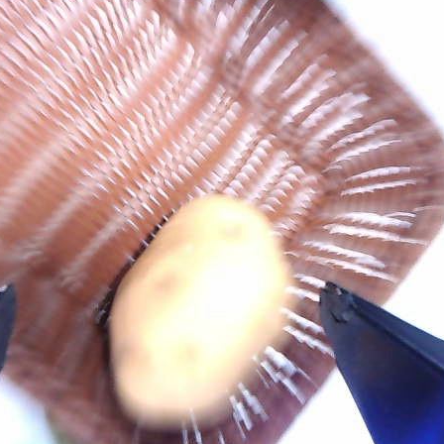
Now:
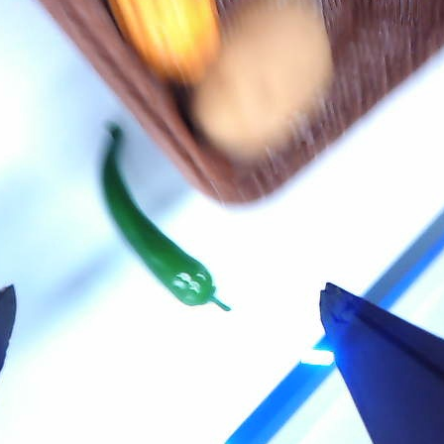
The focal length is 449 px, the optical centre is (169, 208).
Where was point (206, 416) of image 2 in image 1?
out of view
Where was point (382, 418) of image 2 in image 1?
on the gripper
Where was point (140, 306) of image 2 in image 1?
out of view
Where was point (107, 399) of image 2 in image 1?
out of view
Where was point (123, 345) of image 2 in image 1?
out of view
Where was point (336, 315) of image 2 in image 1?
on the gripper
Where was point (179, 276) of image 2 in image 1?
out of view
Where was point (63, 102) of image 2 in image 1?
out of view
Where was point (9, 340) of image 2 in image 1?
on the gripper
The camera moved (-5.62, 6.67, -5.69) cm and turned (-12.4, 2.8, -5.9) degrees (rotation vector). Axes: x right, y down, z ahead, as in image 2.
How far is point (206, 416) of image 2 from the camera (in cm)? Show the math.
Match in image 1: out of view, so can't triangulate
Depth by eye ≈ 32.8 cm
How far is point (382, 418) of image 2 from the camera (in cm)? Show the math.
Match in image 1: it moves with the camera, so can't triangulate
Depth by eye ≈ 9.1 cm
